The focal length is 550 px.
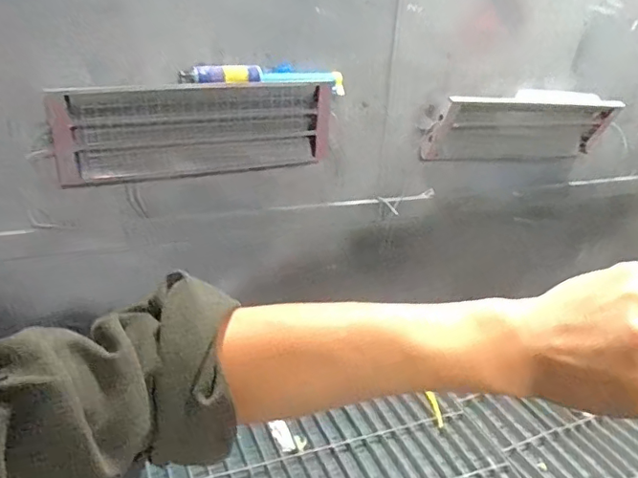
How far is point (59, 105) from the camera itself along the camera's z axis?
44.39 inches

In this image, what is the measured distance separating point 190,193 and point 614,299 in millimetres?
1180

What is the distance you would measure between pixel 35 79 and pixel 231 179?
0.53 m

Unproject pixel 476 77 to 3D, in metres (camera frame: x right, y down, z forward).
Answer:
(0.496, -0.507, 1.714)

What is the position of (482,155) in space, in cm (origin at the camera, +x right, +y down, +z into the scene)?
(50.0, -25.6, 166.7)

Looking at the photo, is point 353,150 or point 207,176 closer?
point 207,176

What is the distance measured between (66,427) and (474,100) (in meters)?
1.38

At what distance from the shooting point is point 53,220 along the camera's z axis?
1.25 meters

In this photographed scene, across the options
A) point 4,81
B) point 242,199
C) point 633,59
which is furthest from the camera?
point 633,59

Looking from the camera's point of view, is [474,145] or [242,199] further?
[474,145]

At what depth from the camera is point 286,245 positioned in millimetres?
1536

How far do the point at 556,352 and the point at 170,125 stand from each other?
1081mm

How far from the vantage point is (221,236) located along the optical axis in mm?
1426

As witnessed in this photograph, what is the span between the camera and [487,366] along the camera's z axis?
0.30 m

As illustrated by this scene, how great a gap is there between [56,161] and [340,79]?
26.67 inches

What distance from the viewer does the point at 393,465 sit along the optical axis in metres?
1.33

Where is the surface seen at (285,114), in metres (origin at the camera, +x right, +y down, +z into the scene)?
(-0.080, -0.298, 1.300)

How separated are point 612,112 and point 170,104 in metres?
1.32

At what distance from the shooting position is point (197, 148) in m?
1.27

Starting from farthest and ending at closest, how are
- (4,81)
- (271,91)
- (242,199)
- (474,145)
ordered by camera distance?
(474,145)
(242,199)
(271,91)
(4,81)

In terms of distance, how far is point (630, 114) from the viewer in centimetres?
195.4

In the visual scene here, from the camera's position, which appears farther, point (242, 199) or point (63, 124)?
point (242, 199)

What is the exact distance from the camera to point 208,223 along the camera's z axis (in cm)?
139.6
